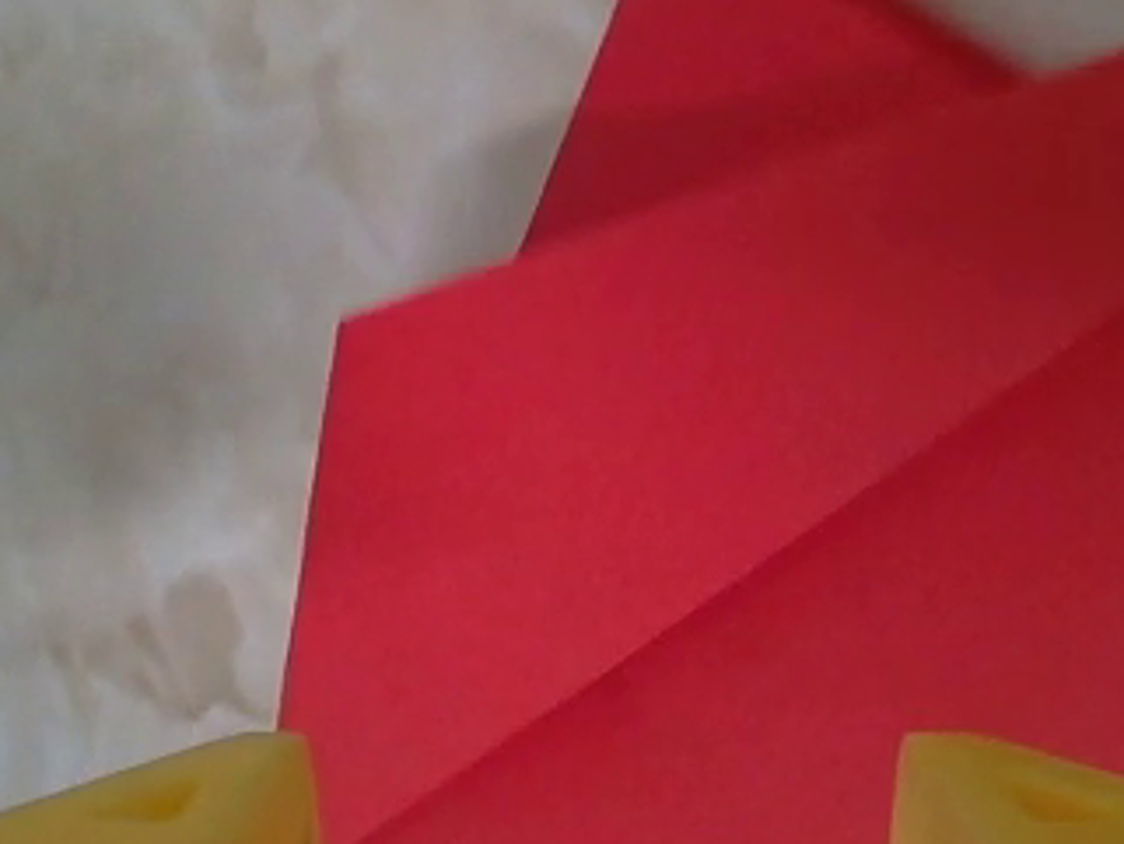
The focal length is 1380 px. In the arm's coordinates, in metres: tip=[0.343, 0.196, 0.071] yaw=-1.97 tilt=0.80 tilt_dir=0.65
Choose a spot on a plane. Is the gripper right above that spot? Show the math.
Plane: pixel (880, 516)
Where the gripper would land: (1004, 591)
Error right in the image ≈ -0.014 m
Error up in the image ≈ 0.005 m
Image right, in the arm's axes = (cos(yaw), sin(yaw)) = (cos(-1.97), sin(-1.97)) = (-0.389, -0.921)
Image up, in the arm's axes = (-sin(yaw), cos(yaw)) = (0.921, -0.389)
Move = error right * image right + error up * image up = -0.014 * (-0.389, -0.921) + 0.005 * (0.921, -0.389) = (0.010, 0.011) m
New position = tip + move = (0.343, 0.196) + (0.010, 0.011) = (0.353, 0.207) m
Distance to move = sqrt(0.010^2 + 0.011^2) = 0.015 m
Lined up (within 0.02 m)? 0.015 < 0.02, so yes
